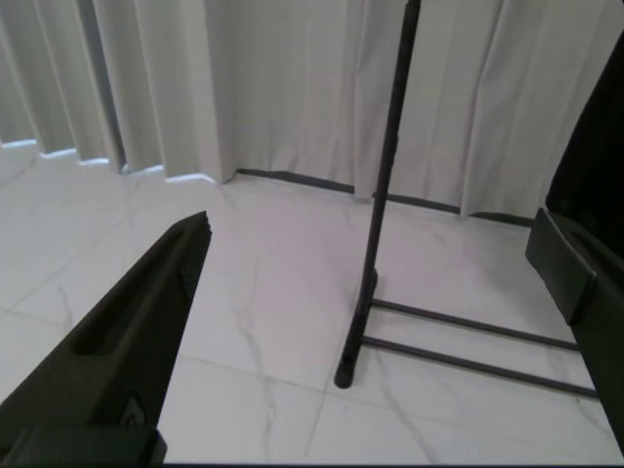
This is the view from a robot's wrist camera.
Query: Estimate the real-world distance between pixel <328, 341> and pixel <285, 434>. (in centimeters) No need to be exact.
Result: 26 cm
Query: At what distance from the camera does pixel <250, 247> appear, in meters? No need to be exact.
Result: 1.36 m
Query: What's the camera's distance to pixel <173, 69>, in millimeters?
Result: 1527 mm
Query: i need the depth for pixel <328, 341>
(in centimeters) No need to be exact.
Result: 106 cm
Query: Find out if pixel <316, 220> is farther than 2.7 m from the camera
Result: no
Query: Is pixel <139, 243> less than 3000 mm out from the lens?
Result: yes
